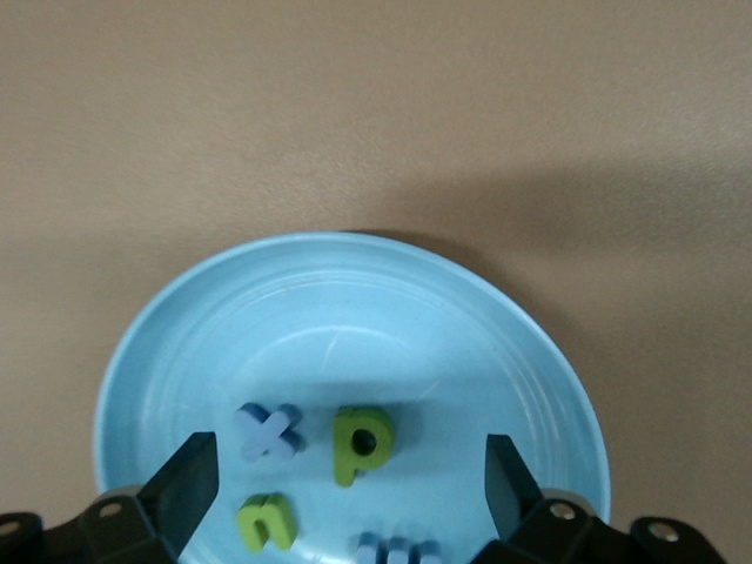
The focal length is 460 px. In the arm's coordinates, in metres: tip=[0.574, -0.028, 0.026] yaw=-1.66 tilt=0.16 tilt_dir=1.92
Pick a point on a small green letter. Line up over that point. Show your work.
Small green letter: pixel (364, 429)
Where the gripper would land: (359, 437)
Gap right in the picture ≈ 0.001 m
Gap up in the picture ≈ 0.001 m
Picture right, in the arm's axes = (cos(yaw), sin(yaw)) = (cos(-1.66), sin(-1.66)) = (-0.089, -0.996)
Picture up, in the arm's axes = (-sin(yaw), cos(yaw)) = (0.996, -0.089)
Move = gap right * picture right + gap up * picture up = 0.001 * (-0.089, -0.996) + 0.001 * (0.996, -0.089) = (0.001, -0.001) m
New position = tip + move = (0.574, -0.028) + (0.001, -0.001) = (0.575, -0.029) m
Length of the move = sqrt(0.001^2 + (-0.001)^2) = 0.001 m
Lined up already (within 0.02 m)? 0.001 < 0.02, so yes
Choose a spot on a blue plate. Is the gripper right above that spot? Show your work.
Blue plate: pixel (317, 322)
Where the gripper would land: (359, 437)
Gap right in the picture ≈ -0.018 m
Gap up in the picture ≈ 0.045 m
Picture right, in the arm's axes = (cos(yaw), sin(yaw)) = (cos(-1.66), sin(-1.66)) = (-0.089, -0.996)
Picture up, in the arm's axes = (-sin(yaw), cos(yaw)) = (0.996, -0.089)
Move = gap right * picture right + gap up * picture up = -0.018 * (-0.089, -0.996) + 0.045 * (0.996, -0.089) = (0.046, 0.014) m
New position = tip + move = (0.574, -0.028) + (0.046, 0.014) = (0.620, -0.014) m
Length of the move = sqrt(0.046^2 + 0.014^2) = 0.048 m
Lined up (within 0.02 m)? 0.048 >= 0.02, so no
